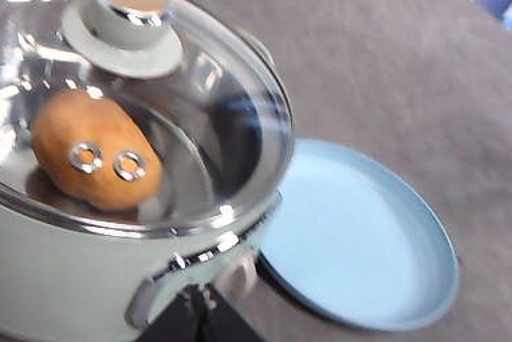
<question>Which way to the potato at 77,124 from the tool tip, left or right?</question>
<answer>Left</answer>
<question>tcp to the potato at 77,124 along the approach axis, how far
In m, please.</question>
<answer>~0.258 meters</answer>
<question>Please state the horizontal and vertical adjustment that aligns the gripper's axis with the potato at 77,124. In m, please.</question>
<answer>Left by 0.077 meters, down by 0.029 meters</answer>
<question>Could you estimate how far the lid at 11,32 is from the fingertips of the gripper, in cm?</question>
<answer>~33.3 centimeters</answer>
